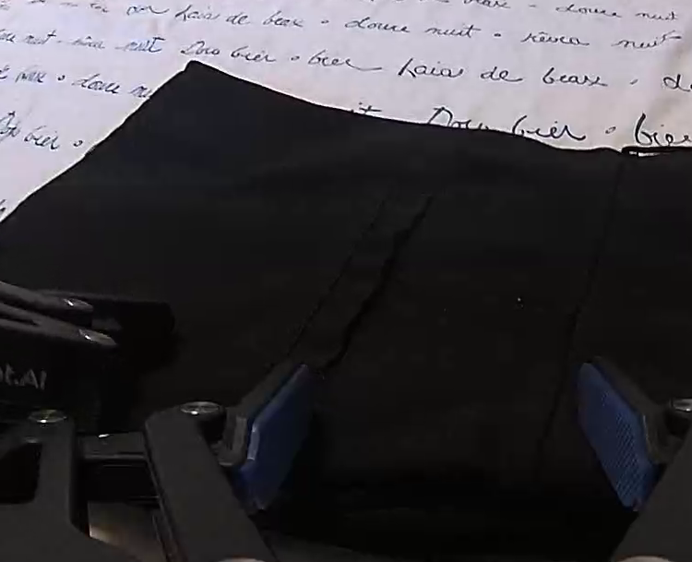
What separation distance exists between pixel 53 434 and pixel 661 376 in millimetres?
138

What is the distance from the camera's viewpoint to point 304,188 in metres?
0.234

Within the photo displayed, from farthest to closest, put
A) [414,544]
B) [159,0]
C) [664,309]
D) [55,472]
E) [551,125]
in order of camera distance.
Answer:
1. [159,0]
2. [551,125]
3. [664,309]
4. [414,544]
5. [55,472]

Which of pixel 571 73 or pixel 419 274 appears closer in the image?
pixel 419 274

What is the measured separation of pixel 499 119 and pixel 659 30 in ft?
0.616

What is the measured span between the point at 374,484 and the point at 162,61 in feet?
1.372

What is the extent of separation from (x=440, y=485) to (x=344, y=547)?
2.8 cm

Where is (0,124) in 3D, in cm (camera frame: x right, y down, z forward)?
(-24.7, -10.3, 43.4)

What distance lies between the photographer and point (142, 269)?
213 mm

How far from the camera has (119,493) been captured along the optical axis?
0.094 m

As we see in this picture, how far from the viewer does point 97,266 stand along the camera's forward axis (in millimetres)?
217

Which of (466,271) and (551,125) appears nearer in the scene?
(466,271)

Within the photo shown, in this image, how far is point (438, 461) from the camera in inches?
5.66

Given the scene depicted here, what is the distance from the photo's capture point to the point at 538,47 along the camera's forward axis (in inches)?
17.05

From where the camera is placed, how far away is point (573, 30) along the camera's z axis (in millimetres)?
450

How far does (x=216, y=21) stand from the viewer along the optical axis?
0.539 m

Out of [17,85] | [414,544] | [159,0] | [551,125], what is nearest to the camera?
[414,544]

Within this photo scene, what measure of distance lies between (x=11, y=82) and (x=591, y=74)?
0.438 meters

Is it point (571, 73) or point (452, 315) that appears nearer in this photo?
point (452, 315)

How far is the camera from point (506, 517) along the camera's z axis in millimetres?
139

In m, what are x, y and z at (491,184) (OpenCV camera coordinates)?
(0.048, -0.032, 0.222)

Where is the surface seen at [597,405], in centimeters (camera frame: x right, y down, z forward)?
(4.4, 2.3, 11.5)

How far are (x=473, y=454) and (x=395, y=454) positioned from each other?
0.67 inches
